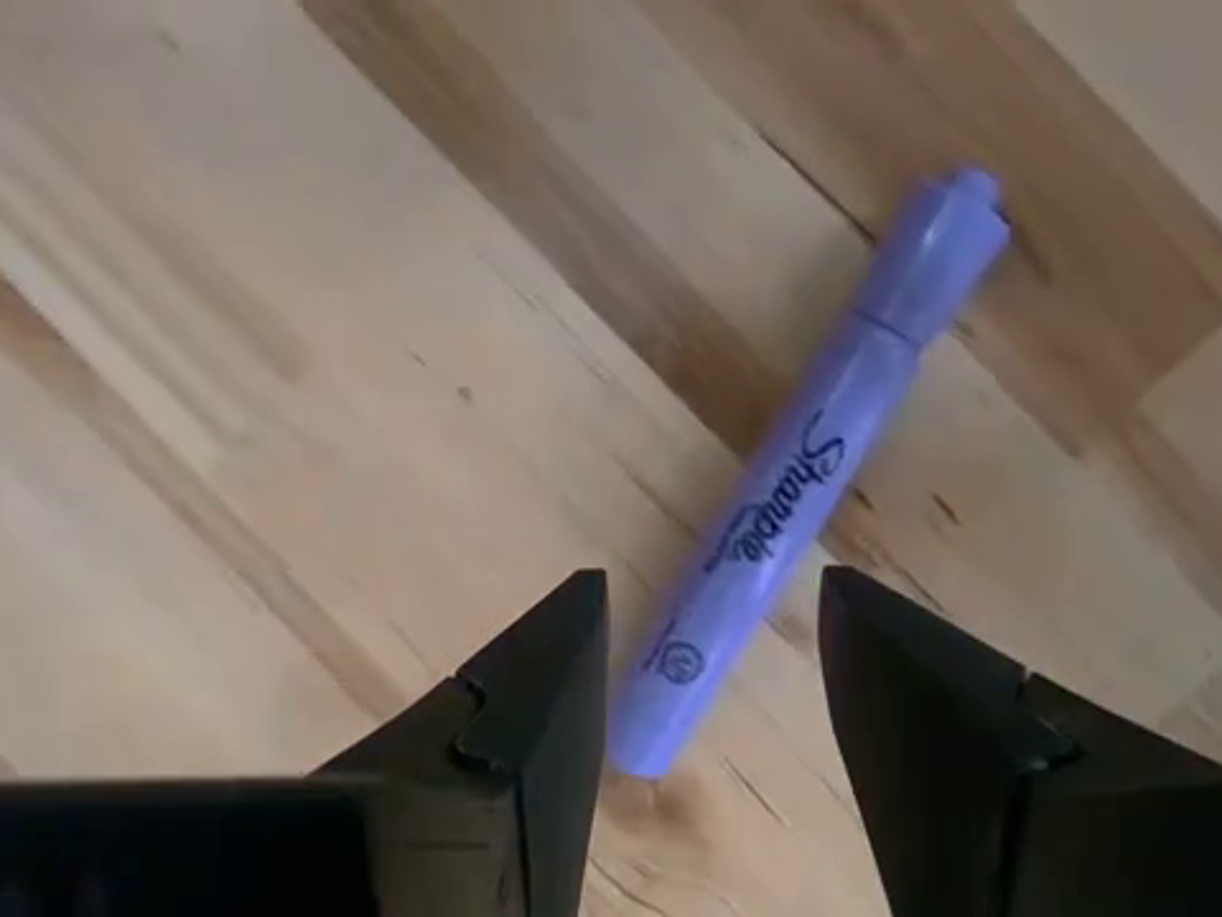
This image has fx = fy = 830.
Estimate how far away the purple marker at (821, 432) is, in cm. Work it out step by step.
True size ≈ 12.3 cm
Edge pixels: (612, 763), (985, 173)
Apparent size = √((985 − 612)² + (763 − 173)²) = 698 px
Depth = focal length × true size ÷ apparent size = 830 × 12.3 ÷ 698 = 14.6 cm
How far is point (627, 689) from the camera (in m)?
0.16
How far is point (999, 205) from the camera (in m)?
0.14
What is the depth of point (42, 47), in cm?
16.9
